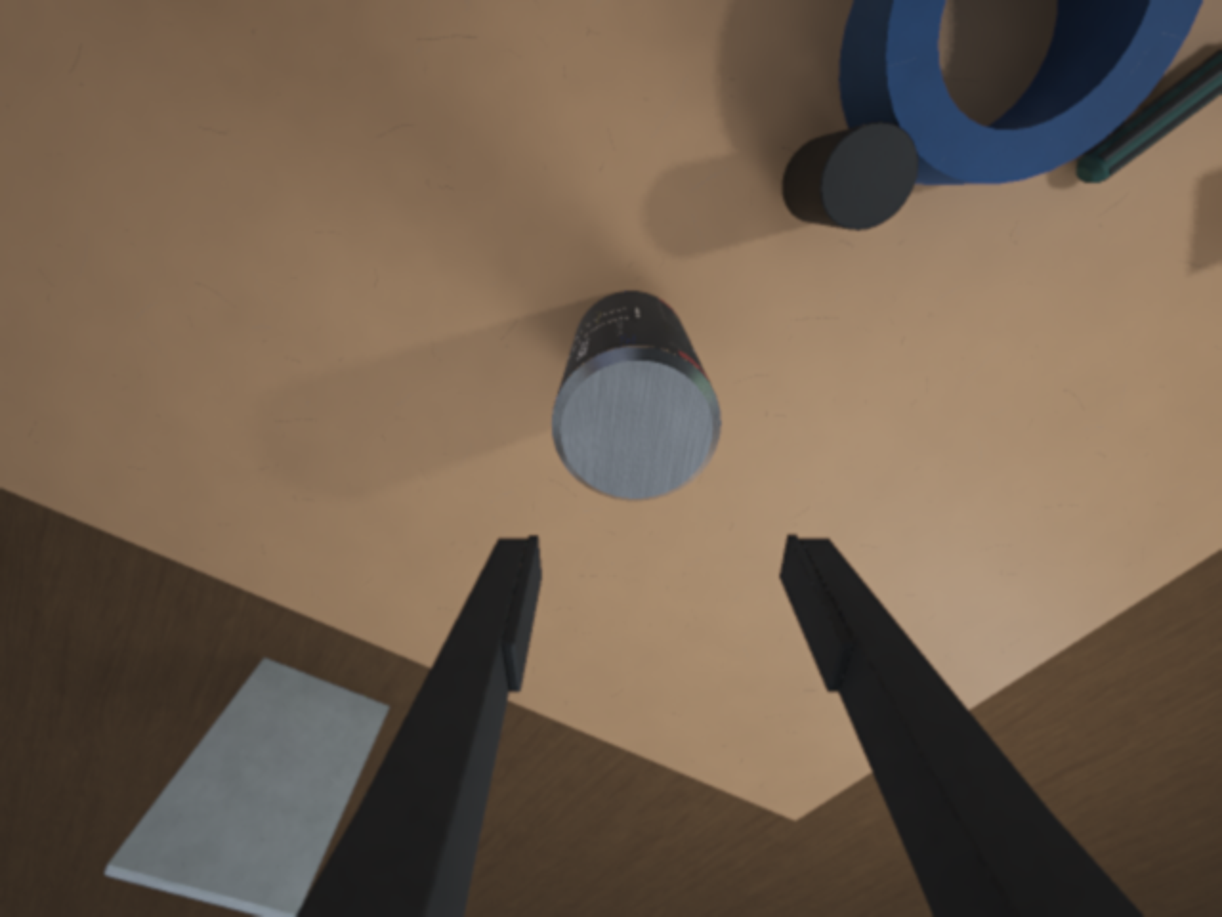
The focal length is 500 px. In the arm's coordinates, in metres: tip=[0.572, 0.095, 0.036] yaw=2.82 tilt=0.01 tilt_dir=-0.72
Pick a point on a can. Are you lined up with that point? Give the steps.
Can: at (634, 402)
Spot straight below the gripper: (644, 408)
Gap right in the picture ~ -0.003 m
Gap up in the picture ~ 0.002 m
Picture right, in the arm's axes = (cos(yaw), sin(yaw)) = (cos(2.82), sin(2.82)) = (-0.949, 0.316)
Picture up, in the arm's axes = (-sin(yaw), cos(yaw)) = (-0.316, -0.949)
Move = gap right * picture right + gap up * picture up = -0.003 * (-0.949, 0.316) + 0.002 * (-0.316, -0.949) = (0.002, -0.003) m
Target = tip + move = (0.572, 0.095) + (0.002, -0.003) = (0.574, 0.092) m
Length of the move = sqrt(0.002**2 + (-0.003)**2) = 0.004 m
Lined up (within 0.02 m)? 0.004 < 0.02, so yes
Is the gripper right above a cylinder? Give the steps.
Cylinder: at (852, 176)
Spot straight below the gripper: (644, 408)
Gap right in the picture ~ 0.086 m
Gap up in the picture ~ 0.076 m
Picture right, in the arm's axes = (cos(yaw), sin(yaw)) = (cos(2.82), sin(2.82)) = (-0.949, 0.316)
Picture up, in the arm's axes = (-sin(yaw), cos(yaw)) = (-0.316, -0.949)
Move = gap right * picture right + gap up * picture up = 0.086 * (-0.949, 0.316) + 0.076 * (-0.316, -0.949) = (-0.106, -0.045) m
Target = tip + move = (0.572, 0.095) + (-0.106, -0.045) = (0.466, 0.050) m
Length of the move = sqrt((-0.106)**2 + (-0.045)**2) = 0.115 m
Lined up (within 0.02 m)? 0.115 >= 0.02, so no
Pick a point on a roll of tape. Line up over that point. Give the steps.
Roll of tape: at (1054, 106)
Spot straight below the gripper: (644, 408)
Gap right in the picture ~ 0.176 m
Gap up in the picture ~ 0.102 m
Picture right, in the arm's axes = (cos(yaw), sin(yaw)) = (cos(2.82), sin(2.82)) = (-0.949, 0.316)
Picture up, in the arm's axes = (-sin(yaw), cos(yaw)) = (-0.316, -0.949)
Move = gap right * picture right + gap up * picture up = 0.176 * (-0.949, 0.316) + 0.102 * (-0.316, -0.949) = (-0.199, -0.041) m
Target = tip + move = (0.572, 0.095) + (-0.199, -0.041) = (0.373, 0.054) m
Length of the move = sqrt((-0.199)**2 + (-0.041)**2) = 0.203 m
Lined up to begin with (within 0.02 m)? 0.203 >= 0.02, so no
